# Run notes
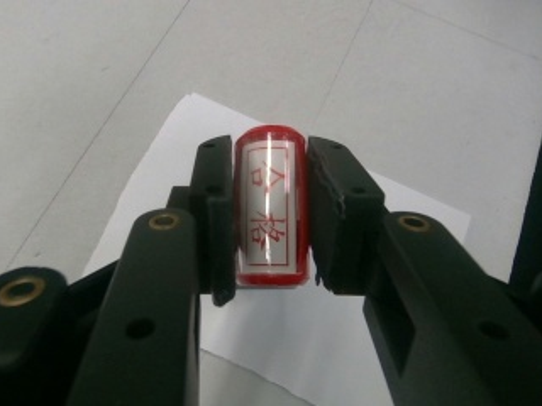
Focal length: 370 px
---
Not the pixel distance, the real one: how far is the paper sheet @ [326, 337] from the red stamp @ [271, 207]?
0.077 metres

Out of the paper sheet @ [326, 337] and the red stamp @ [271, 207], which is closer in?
the red stamp

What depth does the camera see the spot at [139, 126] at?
0.172 metres

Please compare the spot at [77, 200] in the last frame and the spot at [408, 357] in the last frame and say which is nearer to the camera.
the spot at [408, 357] in the last frame

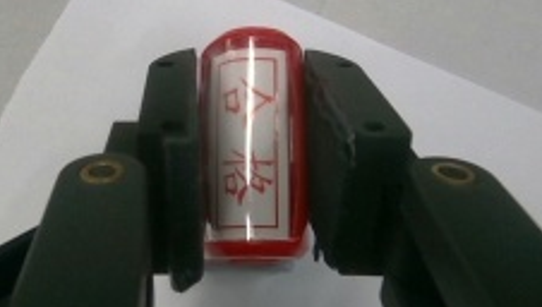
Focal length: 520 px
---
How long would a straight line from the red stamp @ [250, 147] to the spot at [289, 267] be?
0.041 metres

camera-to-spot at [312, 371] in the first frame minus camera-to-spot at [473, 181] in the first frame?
-0.035 metres

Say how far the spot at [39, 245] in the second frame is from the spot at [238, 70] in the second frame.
0.058 metres

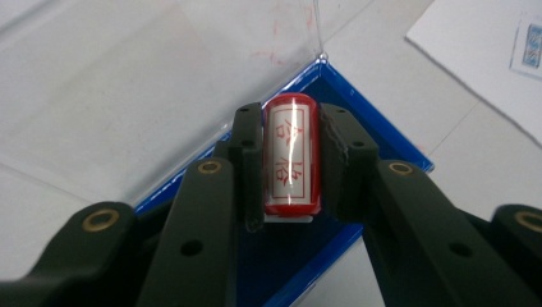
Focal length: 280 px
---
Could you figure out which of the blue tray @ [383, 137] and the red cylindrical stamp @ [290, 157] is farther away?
the blue tray

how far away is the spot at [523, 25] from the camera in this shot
0.174 metres

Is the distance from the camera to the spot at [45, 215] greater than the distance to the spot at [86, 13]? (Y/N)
N

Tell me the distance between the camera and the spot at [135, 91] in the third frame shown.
0.167 metres

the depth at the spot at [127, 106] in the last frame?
0.164 metres

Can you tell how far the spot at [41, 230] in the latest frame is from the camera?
0.148 metres

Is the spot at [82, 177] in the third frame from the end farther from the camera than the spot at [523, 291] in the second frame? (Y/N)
Y

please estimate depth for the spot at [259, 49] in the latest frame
0.173 metres

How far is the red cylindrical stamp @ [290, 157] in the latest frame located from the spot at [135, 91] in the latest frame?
0.116 metres

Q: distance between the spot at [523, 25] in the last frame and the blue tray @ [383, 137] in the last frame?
0.127 metres

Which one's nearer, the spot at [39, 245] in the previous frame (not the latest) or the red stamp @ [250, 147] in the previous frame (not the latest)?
the spot at [39, 245] in the previous frame (not the latest)

